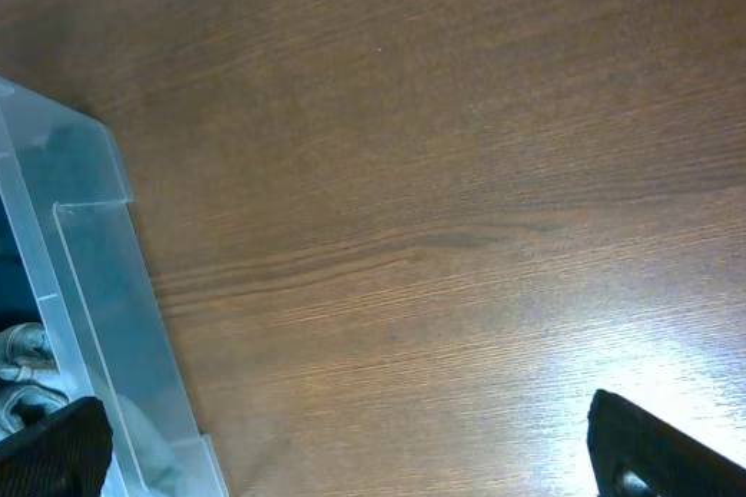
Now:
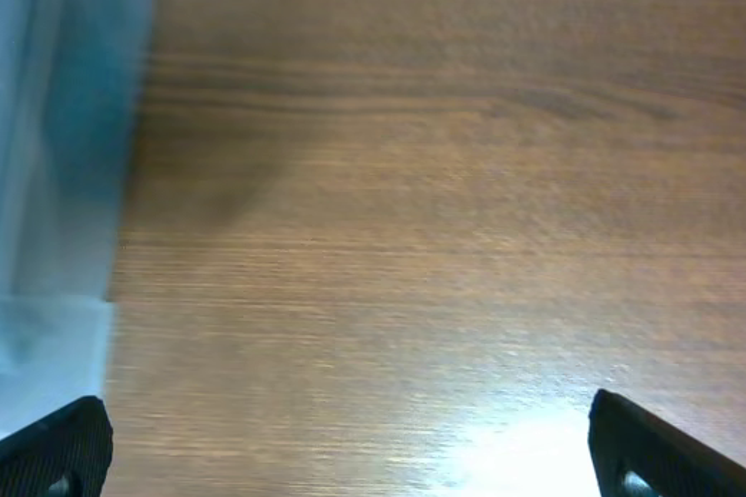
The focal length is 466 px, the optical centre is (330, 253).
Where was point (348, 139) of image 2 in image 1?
[322, 299]
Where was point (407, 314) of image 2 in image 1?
[388, 405]
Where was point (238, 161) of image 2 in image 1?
[258, 328]
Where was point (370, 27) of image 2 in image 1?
[317, 218]
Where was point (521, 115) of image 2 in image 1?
[437, 254]
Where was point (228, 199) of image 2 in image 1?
[258, 354]
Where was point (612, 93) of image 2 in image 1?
[502, 221]
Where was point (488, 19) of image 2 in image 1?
[398, 189]
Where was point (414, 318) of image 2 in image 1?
[394, 407]
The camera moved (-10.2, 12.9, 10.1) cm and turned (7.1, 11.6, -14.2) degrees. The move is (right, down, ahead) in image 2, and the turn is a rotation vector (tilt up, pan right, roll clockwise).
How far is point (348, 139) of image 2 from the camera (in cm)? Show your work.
Match in image 1: (322, 299)
Lens distortion: small
Corrected for the turn = (322, 299) rotated by (-7.1, -11.6, 14.2) degrees = (207, 344)
Parallax in y = 344 - 139 = 205 px
Pixels from centre = 344 - 253 = 91 px
Depth = (focal length · move down - pixels from centre · move ahead) / parallax = (466 · 12.9 - 91 · 10.1) / 205 = (6011.4 - 919.1) / 205 = 5092.3 / 205 = 24.8 cm
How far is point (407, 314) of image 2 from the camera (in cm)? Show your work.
Match in image 1: (388, 405)
Lens distortion: small
Corrected for the turn = (388, 405) rotated by (-7.1, -11.6, 14.2) degrees = (246, 471)
Parallax in x = 246 - 407 = -161 px
Pixels from centre = 246 - 330 = -84 px
Depth = (focal length · move right - pixels from centre · move ahead) / parallax = (466 · (-10.2) - (-84) · 10.1) / (-161) = (-4753.2 - (-848.4)) / (-161) = -3904.8 / (-161) = 24.3 cm
